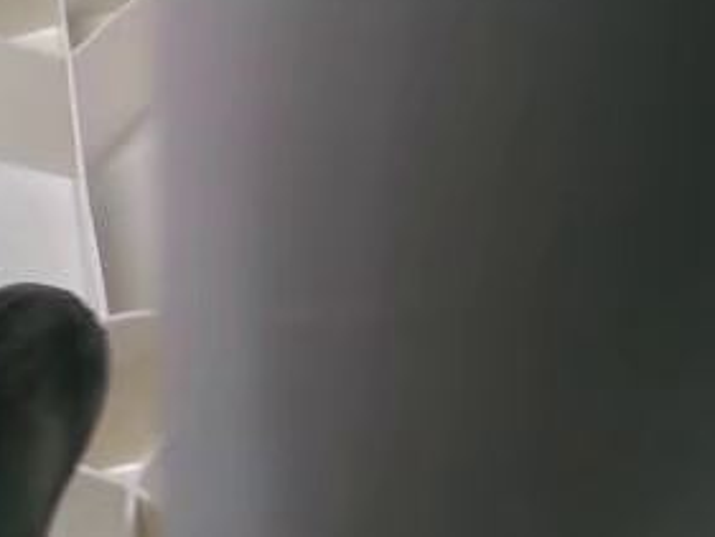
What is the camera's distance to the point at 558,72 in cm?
6.6

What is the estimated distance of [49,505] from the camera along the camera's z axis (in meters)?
0.079

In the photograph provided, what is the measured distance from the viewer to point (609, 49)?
0.064 metres

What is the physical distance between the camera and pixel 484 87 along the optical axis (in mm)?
70

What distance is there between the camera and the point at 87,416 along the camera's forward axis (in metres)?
0.089

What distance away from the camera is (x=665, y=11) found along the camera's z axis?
0.063 meters

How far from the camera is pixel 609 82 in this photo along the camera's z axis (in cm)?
6.5
